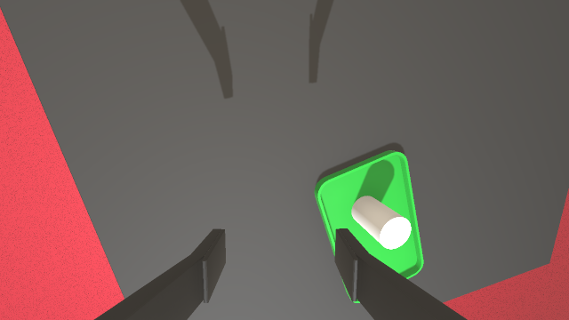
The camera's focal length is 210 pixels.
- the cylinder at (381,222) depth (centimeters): 23.1
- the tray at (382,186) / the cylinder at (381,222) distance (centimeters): 7.1
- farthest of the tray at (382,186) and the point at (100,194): tray at (382,186)
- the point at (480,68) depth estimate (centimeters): 28.1
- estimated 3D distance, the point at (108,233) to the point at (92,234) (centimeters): 88.0
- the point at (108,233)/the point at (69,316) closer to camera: point at (108,233)
